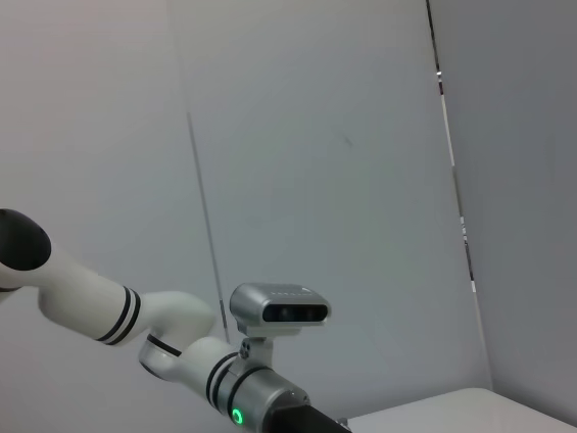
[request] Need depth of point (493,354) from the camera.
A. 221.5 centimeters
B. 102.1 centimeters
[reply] B
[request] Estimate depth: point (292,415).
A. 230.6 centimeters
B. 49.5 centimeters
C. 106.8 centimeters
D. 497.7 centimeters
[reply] B
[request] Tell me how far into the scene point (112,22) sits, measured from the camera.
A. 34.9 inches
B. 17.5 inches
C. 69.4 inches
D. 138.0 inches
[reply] A
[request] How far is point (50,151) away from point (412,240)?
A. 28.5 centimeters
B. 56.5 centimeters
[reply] B
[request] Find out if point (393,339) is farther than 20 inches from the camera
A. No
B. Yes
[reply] B
